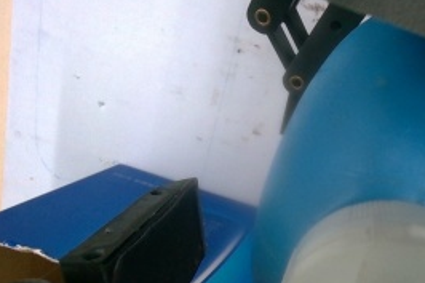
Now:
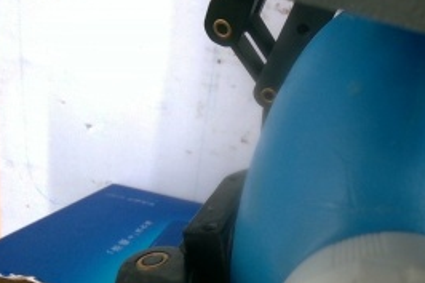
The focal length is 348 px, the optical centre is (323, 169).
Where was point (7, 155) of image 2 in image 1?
[15, 126]
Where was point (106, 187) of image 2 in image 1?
[113, 167]
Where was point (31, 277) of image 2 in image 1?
[37, 250]
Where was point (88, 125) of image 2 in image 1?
[101, 103]
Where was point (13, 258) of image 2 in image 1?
[19, 229]
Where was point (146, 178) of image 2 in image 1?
[154, 161]
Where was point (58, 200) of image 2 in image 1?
[63, 176]
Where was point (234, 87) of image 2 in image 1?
[251, 78]
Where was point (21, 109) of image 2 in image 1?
[35, 81]
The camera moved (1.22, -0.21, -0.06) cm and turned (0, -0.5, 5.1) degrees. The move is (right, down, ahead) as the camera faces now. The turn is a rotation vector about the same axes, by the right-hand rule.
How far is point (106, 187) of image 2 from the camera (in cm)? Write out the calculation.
Match in image 1: (113, 167)
Lens distortion: small
Without the rotation = (113, 167) rotated by (0, 0.5, -5.1) degrees = (118, 185)
Shift in x = 118 - 106 = 12 px
Pixels from centre = 118 - 323 = -205 px
Depth = (focal length * move right - pixels from centre * move ahead) / shift = (348 * 1.22 - (-205) * (-0.06)) / 12 = (424.56 - 12.3) / 12 = 412.26 / 12 = 34.4 cm
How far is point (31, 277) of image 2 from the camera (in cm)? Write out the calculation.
Match in image 1: (37, 250)
Lens distortion: small
Without the rotation = (37, 250) rotated by (0, 0.5, -5.1) degrees = (50, 274)
Shift in x = 50 - 31 = 19 px
Pixels from centre = 50 - 323 = -273 px
Depth = (focal length * move right - pixels from centre * move ahead) / shift = (348 * 1.22 - (-273) * (-0.06)) / 19 = (424.56 - 16.38) / 19 = 408.18 / 19 = 21.5 cm
